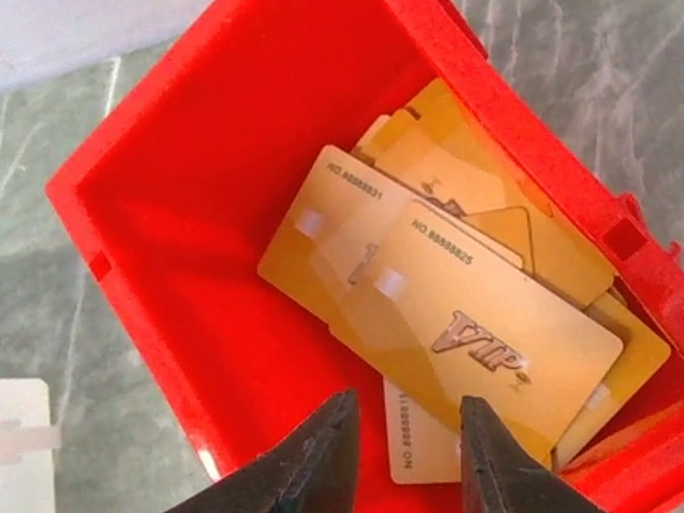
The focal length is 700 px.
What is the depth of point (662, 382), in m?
0.21
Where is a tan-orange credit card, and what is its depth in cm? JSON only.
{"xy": [456, 324], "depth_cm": 22.8}
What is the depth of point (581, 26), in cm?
23.1
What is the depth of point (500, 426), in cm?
11.9
